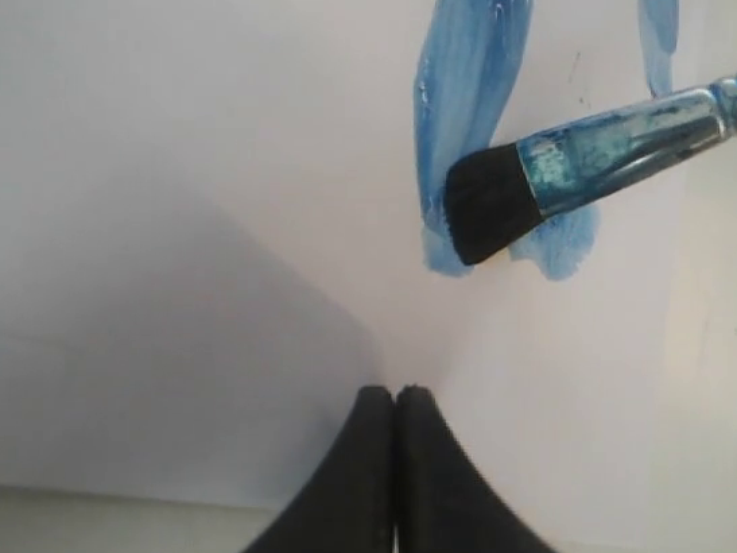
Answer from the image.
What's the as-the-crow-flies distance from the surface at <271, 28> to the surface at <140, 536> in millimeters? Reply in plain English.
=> Best guess: 84mm.
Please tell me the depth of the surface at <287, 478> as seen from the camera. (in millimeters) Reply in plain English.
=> Approximately 115mm.
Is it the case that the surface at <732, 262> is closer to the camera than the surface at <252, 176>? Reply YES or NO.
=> NO
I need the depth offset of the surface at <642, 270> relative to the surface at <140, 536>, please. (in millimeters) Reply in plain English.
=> Around 89mm deeper.
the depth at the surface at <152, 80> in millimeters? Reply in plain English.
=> 101mm from the camera.
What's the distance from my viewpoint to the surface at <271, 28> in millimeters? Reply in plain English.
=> About 114mm from the camera.
